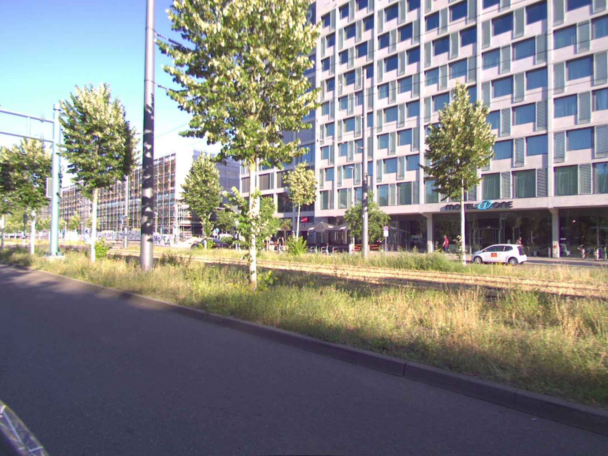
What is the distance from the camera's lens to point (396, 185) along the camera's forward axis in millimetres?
41554

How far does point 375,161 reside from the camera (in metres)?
43.2

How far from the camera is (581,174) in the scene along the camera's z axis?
2995 cm

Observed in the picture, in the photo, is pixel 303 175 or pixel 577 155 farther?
pixel 577 155

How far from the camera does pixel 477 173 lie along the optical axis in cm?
1536

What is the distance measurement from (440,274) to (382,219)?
2053 centimetres

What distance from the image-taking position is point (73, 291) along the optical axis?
984cm

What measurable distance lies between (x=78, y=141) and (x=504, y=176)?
32915 mm

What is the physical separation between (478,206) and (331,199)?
1784 centimetres

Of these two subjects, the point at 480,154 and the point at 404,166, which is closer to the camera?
the point at 480,154

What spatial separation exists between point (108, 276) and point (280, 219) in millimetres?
46484

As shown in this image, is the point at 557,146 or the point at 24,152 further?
the point at 557,146

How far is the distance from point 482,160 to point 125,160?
46.7 ft

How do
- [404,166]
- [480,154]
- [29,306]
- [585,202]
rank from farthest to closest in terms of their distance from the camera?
[404,166] > [585,202] > [480,154] > [29,306]

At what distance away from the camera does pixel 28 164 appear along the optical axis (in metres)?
21.4

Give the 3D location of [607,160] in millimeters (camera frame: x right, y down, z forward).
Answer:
(23235, -5015, 28860)

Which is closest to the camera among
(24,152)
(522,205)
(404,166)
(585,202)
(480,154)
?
(480,154)

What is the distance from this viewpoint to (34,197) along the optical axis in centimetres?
2127

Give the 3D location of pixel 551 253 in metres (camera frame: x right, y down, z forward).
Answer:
(26.14, 2.63, 39.77)

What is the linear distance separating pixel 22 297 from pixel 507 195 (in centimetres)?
3516

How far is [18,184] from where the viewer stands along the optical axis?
846 inches

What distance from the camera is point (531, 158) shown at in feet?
106

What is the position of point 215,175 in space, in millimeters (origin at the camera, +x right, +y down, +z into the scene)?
(-6919, -4034, 29859)
